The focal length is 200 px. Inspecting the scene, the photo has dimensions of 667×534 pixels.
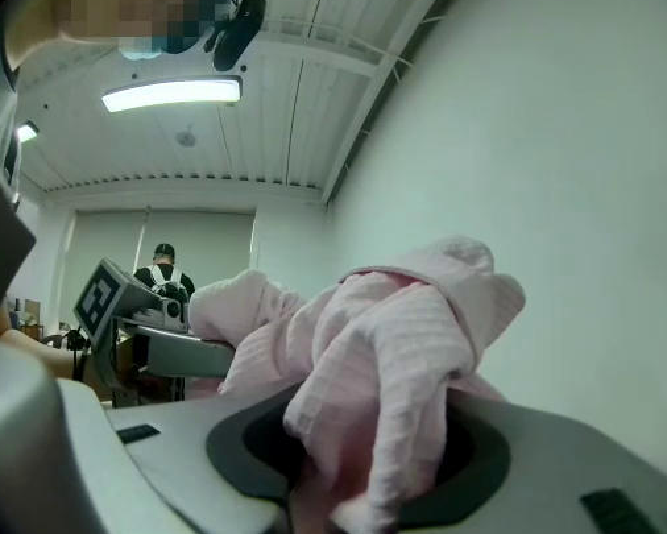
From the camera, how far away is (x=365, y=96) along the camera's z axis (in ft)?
4.51

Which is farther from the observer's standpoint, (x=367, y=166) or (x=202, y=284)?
(x=202, y=284)

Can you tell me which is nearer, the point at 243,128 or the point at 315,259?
the point at 243,128

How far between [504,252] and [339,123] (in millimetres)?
2174

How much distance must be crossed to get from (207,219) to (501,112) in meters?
3.60

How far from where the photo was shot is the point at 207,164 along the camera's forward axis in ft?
8.13

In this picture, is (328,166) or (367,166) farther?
(328,166)

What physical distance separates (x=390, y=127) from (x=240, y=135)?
1758 millimetres

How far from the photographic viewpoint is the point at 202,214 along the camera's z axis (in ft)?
9.67

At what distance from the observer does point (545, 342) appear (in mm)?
304

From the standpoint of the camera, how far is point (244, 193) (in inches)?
114.81

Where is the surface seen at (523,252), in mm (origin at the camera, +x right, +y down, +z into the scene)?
(520, -45, 399)

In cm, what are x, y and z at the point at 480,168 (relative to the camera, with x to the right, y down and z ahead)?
(52.5, -37.4, 56.6)

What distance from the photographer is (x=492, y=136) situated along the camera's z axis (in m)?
0.50

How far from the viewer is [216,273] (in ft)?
9.03

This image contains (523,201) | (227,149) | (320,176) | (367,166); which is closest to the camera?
(523,201)

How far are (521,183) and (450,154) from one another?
1.344 ft

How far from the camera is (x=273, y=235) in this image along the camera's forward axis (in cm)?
288.1

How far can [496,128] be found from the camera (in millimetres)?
478

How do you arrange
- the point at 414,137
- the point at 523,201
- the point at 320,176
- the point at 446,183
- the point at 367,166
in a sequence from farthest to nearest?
1. the point at 320,176
2. the point at 367,166
3. the point at 414,137
4. the point at 446,183
5. the point at 523,201

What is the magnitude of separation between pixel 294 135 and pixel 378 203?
1.49 meters

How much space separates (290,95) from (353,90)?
60.4cm

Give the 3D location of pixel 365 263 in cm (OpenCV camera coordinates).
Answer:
(26.1, -3.3, 159.3)
